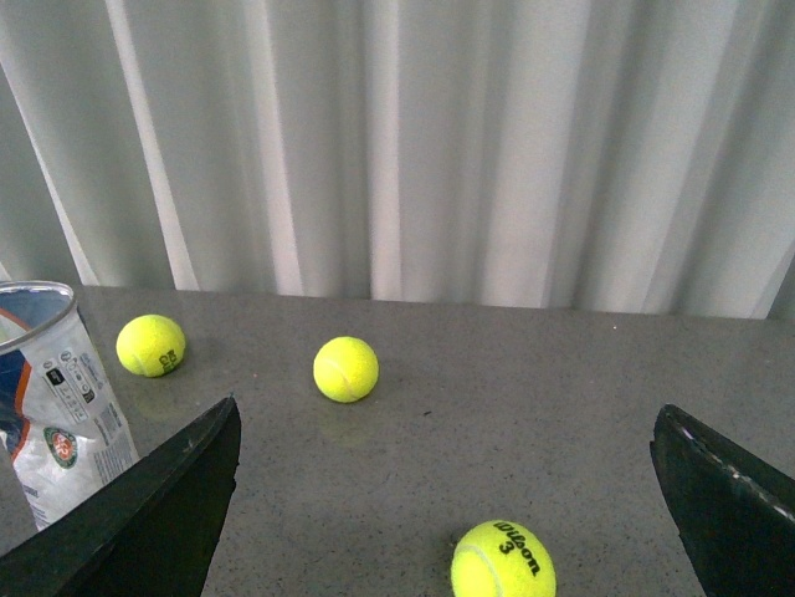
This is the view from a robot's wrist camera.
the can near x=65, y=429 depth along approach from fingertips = 11.6 centimeters
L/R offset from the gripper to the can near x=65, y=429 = Left by 18.6 centimeters
